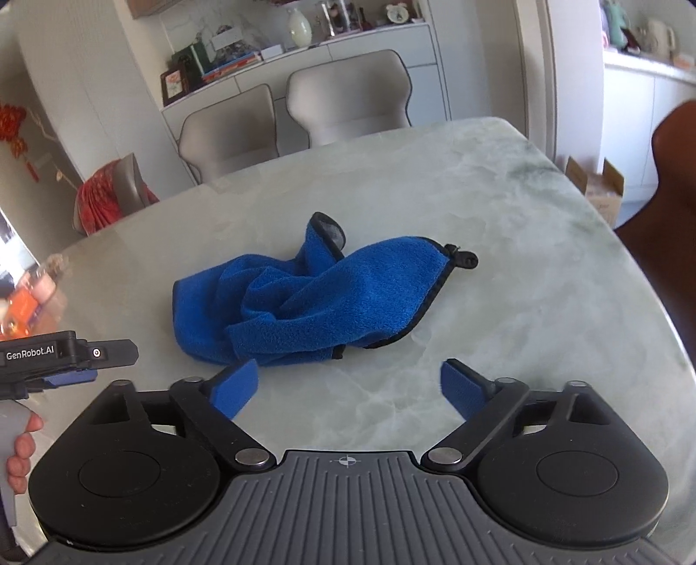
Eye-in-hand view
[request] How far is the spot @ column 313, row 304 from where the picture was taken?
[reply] 0.285 meters
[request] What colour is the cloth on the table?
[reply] Blue with black edging
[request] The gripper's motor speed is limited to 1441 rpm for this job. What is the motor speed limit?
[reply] The motor speed limit is 1441 rpm.
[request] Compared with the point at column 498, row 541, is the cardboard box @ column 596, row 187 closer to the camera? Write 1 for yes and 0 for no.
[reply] 0
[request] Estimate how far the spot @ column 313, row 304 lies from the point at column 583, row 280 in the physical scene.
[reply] 0.263 meters
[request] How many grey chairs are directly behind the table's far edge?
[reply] There are two grey chairs behind the far edge of the table.
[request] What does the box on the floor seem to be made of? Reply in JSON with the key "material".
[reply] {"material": "cardboard"}
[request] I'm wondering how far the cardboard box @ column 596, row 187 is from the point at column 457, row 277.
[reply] 1.208 meters
